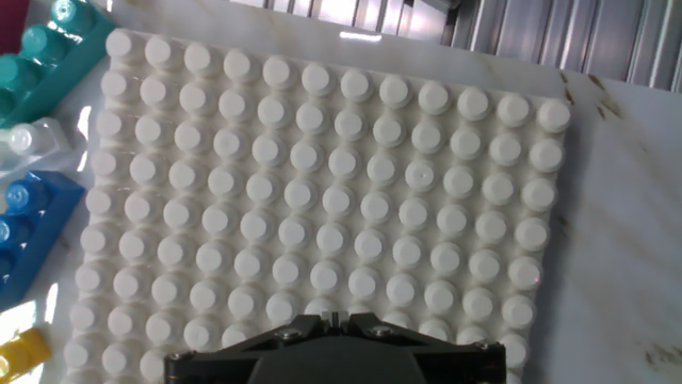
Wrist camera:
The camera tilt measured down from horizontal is 87 degrees.
